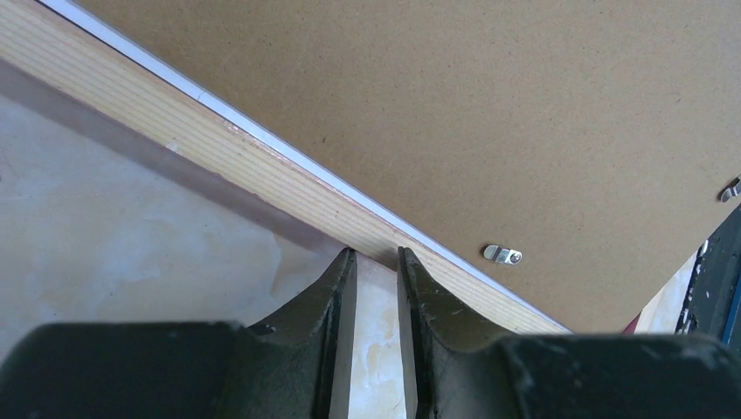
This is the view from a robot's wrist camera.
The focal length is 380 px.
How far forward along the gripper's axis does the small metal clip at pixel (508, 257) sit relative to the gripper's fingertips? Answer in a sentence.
The fingertips would draw even with the small metal clip at pixel (508, 257) after a forward move of 2.1 centimeters.
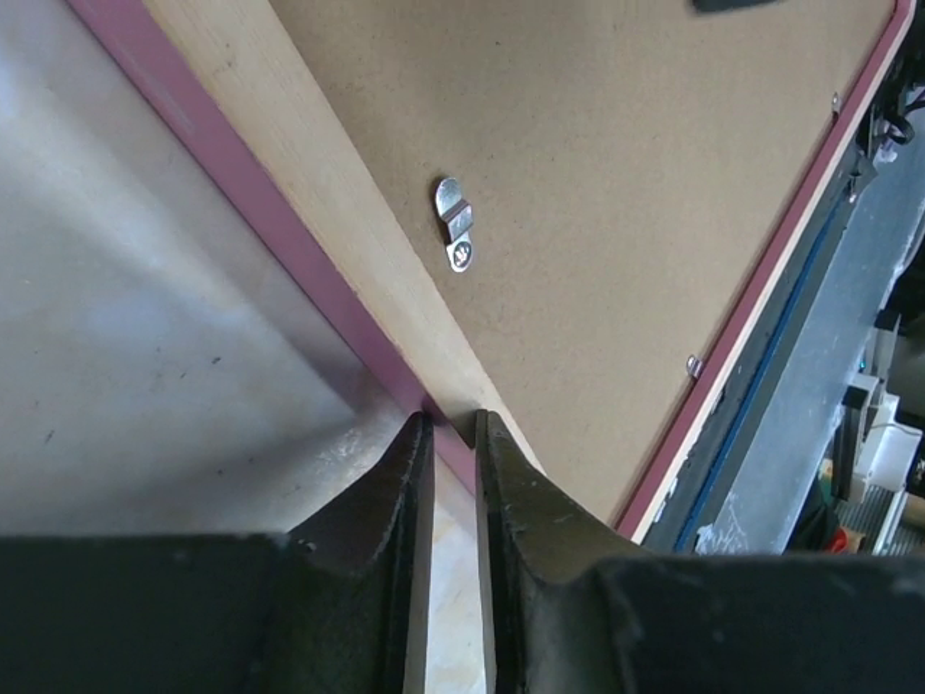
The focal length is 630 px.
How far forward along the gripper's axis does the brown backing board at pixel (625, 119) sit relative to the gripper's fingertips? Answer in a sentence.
The fingertips would draw even with the brown backing board at pixel (625, 119) after a forward move of 9.7 centimeters.
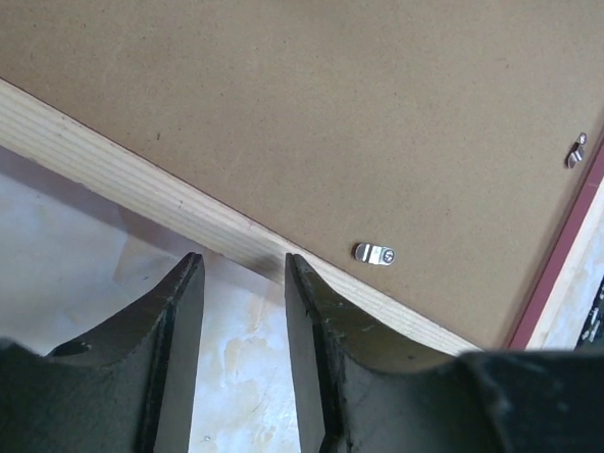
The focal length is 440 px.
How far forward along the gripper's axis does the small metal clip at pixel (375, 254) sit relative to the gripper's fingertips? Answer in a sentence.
The fingertips would draw even with the small metal clip at pixel (375, 254) after a forward move of 2.3 centimeters.
